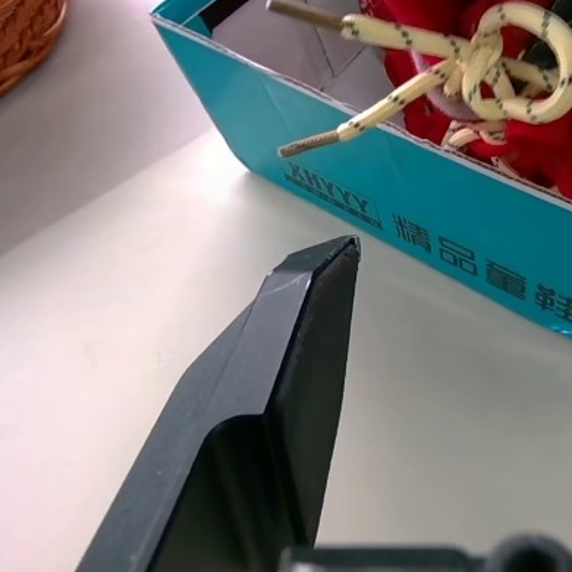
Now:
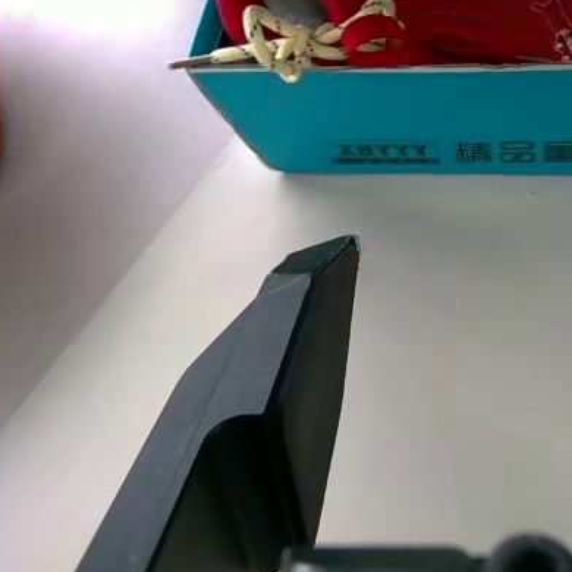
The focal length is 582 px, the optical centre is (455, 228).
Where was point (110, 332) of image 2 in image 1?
[50, 256]
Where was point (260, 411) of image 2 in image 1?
on the gripper
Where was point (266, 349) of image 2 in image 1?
on the gripper
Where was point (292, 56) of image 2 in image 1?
moved
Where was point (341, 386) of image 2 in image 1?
on the gripper
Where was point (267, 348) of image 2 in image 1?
on the gripper
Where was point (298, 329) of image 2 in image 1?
on the gripper
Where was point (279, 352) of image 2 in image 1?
on the gripper
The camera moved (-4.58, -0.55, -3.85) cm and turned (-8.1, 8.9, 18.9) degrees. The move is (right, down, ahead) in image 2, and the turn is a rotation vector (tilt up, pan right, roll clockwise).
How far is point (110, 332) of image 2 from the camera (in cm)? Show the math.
In image 1: (50, 256)
Lens distortion: too large to triangulate
Depth ≈ 25.7 cm
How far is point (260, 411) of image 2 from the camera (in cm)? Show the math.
In image 1: it moves with the camera, so can't triangulate
Depth ≈ 6.0 cm
